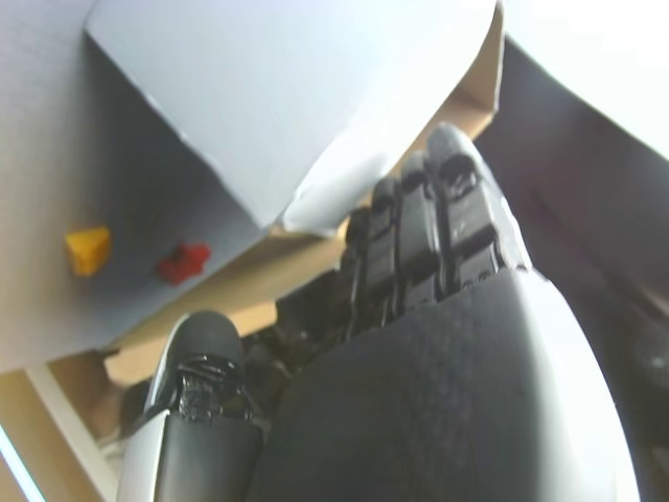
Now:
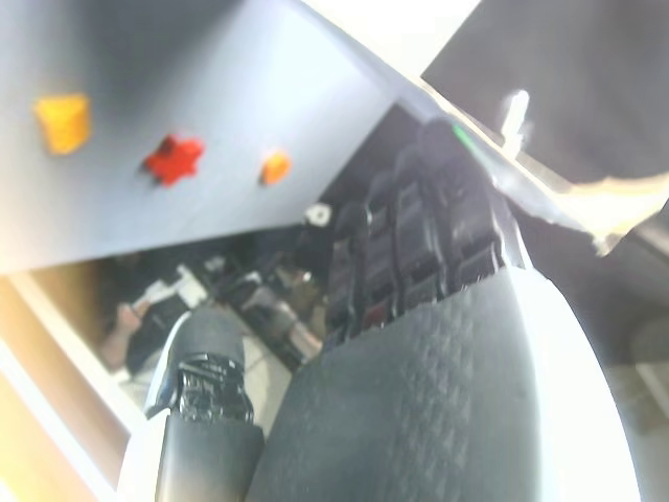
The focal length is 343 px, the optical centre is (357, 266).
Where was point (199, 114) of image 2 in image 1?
[209, 225]
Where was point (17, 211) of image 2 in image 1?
[36, 320]
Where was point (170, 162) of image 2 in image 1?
[179, 264]
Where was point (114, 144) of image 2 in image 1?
[130, 258]
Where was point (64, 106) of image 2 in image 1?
[90, 237]
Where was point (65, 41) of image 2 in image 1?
[97, 190]
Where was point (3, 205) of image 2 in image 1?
[25, 317]
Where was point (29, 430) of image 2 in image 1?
out of view
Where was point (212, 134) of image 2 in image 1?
[220, 238]
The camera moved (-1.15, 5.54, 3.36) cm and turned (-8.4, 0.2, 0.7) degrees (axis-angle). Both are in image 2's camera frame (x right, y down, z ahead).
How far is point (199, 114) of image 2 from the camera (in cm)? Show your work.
Match in image 1: (209, 225)
Lens distortion: small
With the camera's turn undone = (209, 225) rotated by (8.4, -0.2, -0.7) degrees = (202, 175)
Shift in y = 175 - 114 = 61 px
Pixels from centre = 175 - 266 = -91 px
Depth = (focal length × move down - pixels from centre × move ahead) / shift = (343 × 5.54 - (-91) × 3.36) / 61 = (1900.22 - (-305.76)) / 61 = 2205.98 / 61 = 36.2 cm
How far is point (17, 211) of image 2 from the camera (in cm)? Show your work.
Match in image 1: (36, 320)
Lens distortion: too large to triangulate
Estimated depth ≈ 29.1 cm
